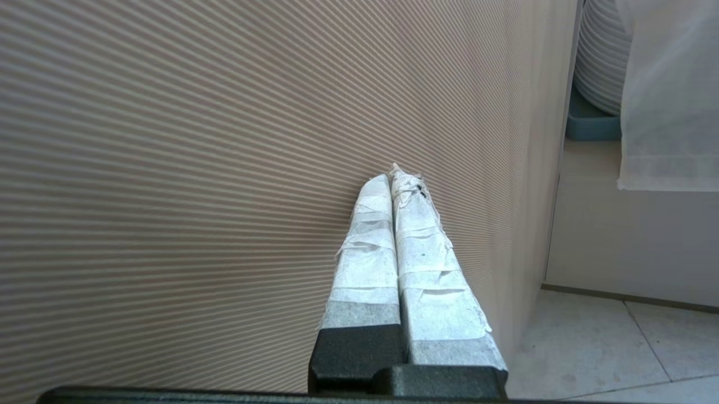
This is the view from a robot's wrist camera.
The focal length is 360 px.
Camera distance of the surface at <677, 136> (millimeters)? 445
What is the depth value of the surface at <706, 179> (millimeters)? 438
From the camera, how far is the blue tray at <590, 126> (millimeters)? 500
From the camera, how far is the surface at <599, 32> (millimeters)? 450
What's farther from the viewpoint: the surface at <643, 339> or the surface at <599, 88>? surface at <643, 339>
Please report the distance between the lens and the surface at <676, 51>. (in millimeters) 395
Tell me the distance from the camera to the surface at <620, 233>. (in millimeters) 576
